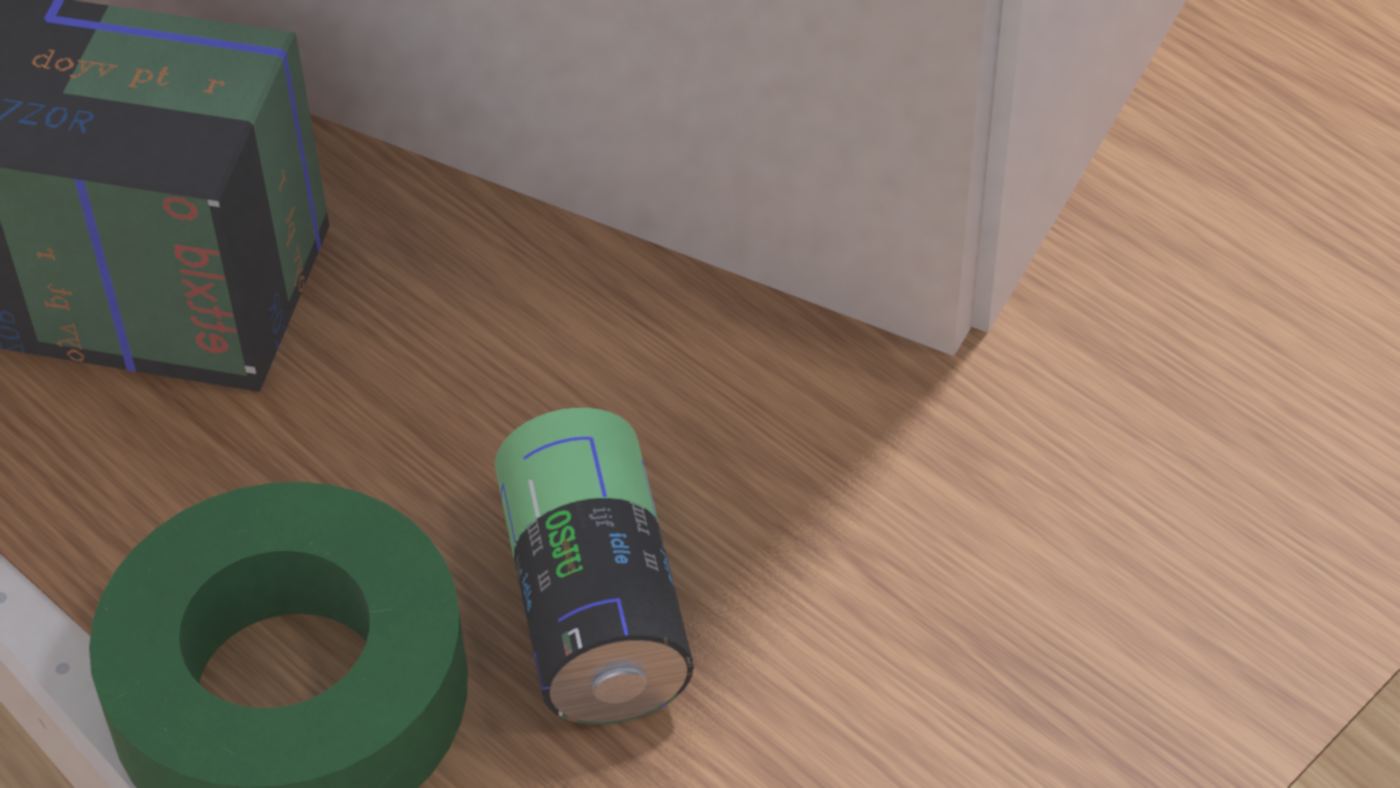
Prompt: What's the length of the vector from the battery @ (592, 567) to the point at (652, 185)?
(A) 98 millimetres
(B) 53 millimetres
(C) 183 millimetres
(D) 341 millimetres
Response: (A)

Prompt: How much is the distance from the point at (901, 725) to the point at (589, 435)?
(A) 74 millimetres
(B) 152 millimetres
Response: (A)

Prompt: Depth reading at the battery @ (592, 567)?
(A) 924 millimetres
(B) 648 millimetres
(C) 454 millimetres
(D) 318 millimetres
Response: (C)

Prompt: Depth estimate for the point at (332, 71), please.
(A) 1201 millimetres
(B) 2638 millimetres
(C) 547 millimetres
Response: (C)

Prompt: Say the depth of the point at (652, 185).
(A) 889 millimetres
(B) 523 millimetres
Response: (B)

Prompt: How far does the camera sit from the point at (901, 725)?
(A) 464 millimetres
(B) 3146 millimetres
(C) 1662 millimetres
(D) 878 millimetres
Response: (A)

